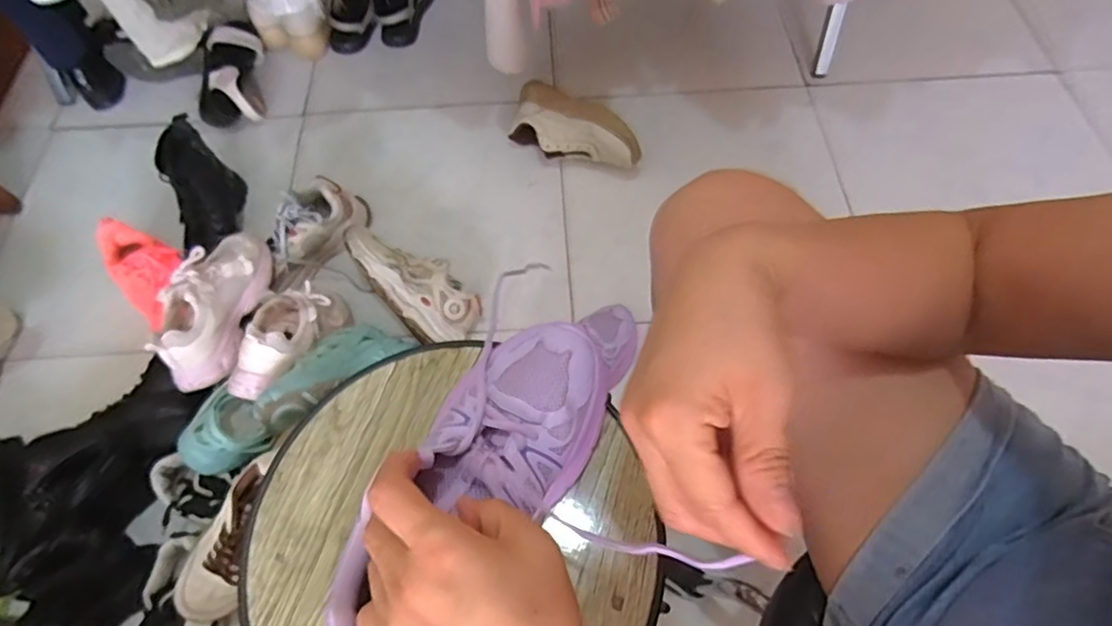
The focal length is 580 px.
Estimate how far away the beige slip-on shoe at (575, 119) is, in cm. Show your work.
Edge pixels: (518, 110), (641, 154)
Real size across the line of sight ≈ 23.0 cm
Apparent size = √((641 − 518)² + (154 − 110)²) = 131 px
Depth = focal length × real size ÷ apparent size = 580 × 23.0 ÷ 131 = 101.8 cm
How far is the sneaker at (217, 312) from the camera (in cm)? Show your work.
Edge pixels: (251, 234), (177, 388)
Real size across the line of sight ≈ 23.3 cm
Apparent size = √((251 − 177)² + (388 − 234)²) = 171 px
Depth = focal length × real size ÷ apparent size = 580 × 23.3 ÷ 171 = 79.0 cm
